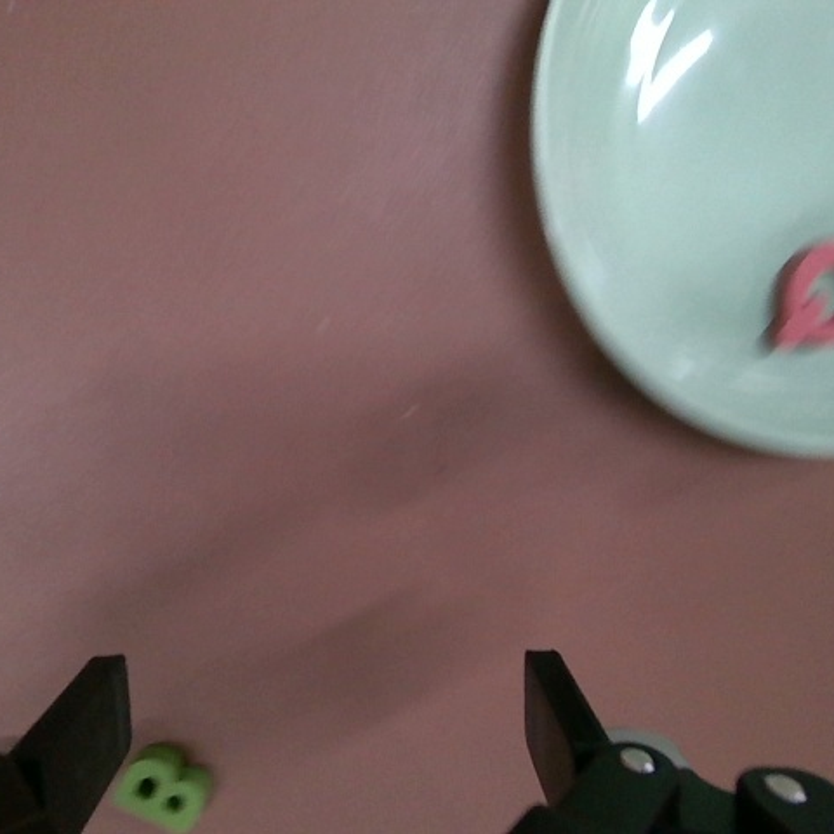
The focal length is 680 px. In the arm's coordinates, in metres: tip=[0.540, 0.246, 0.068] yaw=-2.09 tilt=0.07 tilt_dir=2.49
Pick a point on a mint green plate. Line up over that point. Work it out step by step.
Mint green plate: pixel (716, 138)
Spot straight below the gripper: (339, 552)
Offset right in the picture ~ 0.120 m
Offset up in the picture ~ 0.135 m
Picture right, in the arm's axes = (cos(yaw), sin(yaw)) = (cos(-2.09), sin(-2.09)) = (-0.496, -0.868)
Picture up, in the arm's axes = (-sin(yaw), cos(yaw)) = (0.868, -0.496)
Move = offset right * picture right + offset up * picture up = 0.120 * (-0.496, -0.868) + 0.135 * (0.868, -0.496) = (0.058, -0.171) m
Goal = tip + move = (0.540, 0.246) + (0.058, -0.171) = (0.598, 0.075) m
Length of the move = sqrt(0.058**2 + (-0.171)**2) = 0.181 m
Already lined up (within 0.02 m)? 0.181 >= 0.02, so no
